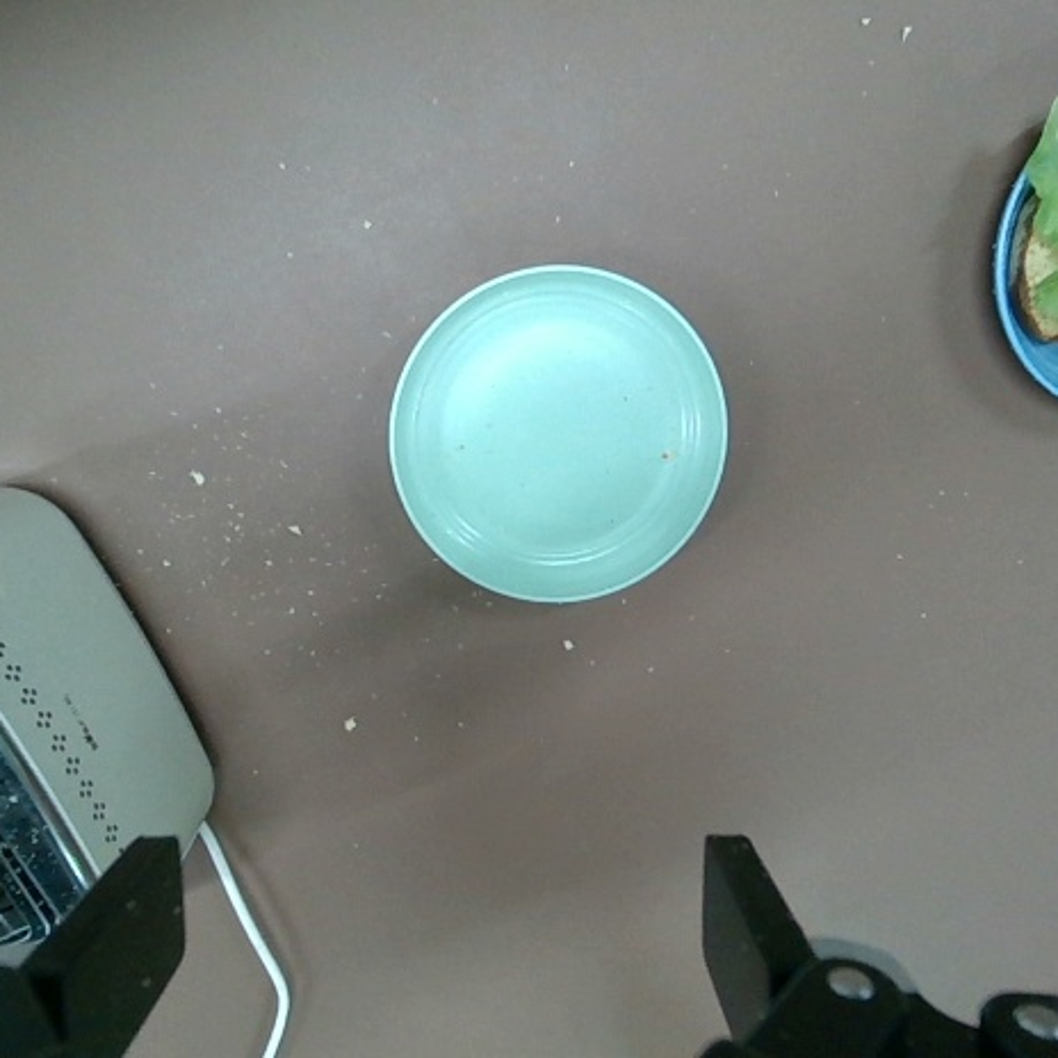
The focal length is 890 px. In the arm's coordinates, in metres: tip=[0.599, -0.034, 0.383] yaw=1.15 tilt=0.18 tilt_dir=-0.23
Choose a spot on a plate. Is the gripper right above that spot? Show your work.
Plate: at (557, 425)
Going straight down, the gripper lands at: (462, 458)
Offset right in the picture: about 0.058 m
Offset up in the picture: about 0.018 m
Picture right, in the arm's axes = (cos(yaw), sin(yaw)) = (cos(1.15), sin(1.15)) = (0.408, 0.913)
Picture up, in the arm's axes = (-sin(yaw), cos(yaw)) = (-0.913, 0.408)
Move = offset right * picture right + offset up * picture up = 0.058 * (0.408, 0.913) + 0.018 * (-0.913, 0.408) = (0.007, 0.060) m
Goal = tip + move = (0.599, -0.034) + (0.007, 0.060) = (0.606, 0.026) m
Length of the move = sqrt(0.007^2 + 0.060^2) = 0.060 m
Lined up (within 0.02 m)? 0.060 >= 0.02, so no
